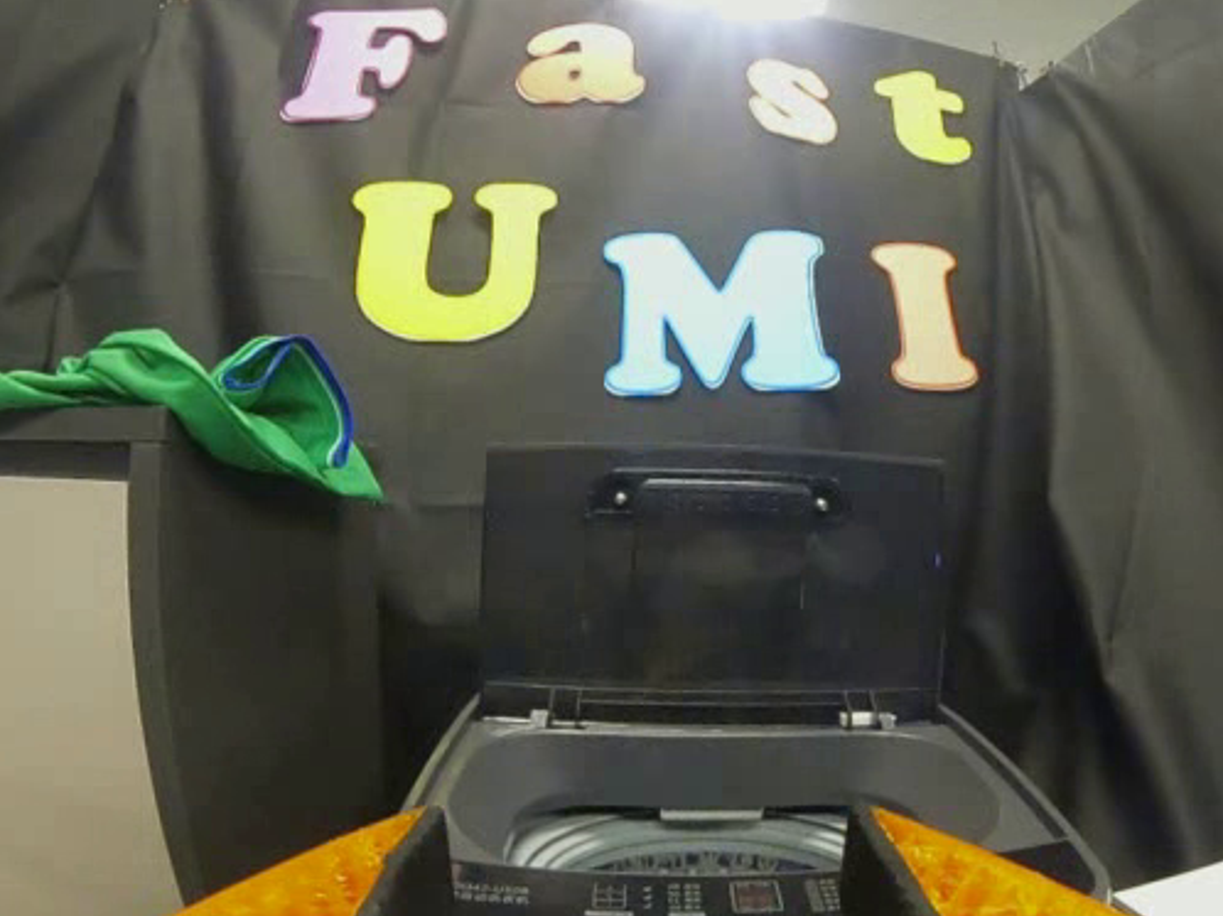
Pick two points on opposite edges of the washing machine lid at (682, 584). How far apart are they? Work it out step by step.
Actual size ~ 34.1 cm
Endpoints: (482, 581), (946, 588)
Size in the image = sqrt((946 - 482)**2 + (588 - 581)**2) = 464 px
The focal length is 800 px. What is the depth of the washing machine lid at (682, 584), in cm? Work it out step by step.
Depth = focal length * actual size / size in the image = 800 * 34.1 / 464 = 58.8 cm
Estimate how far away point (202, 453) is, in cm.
29.1
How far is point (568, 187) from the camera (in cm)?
117.9
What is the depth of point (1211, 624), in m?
0.86
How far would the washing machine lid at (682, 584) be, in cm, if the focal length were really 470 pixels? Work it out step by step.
Depth = focal length * actual size / size in the image = 470 * 34.1 / 464 = 34.5 cm
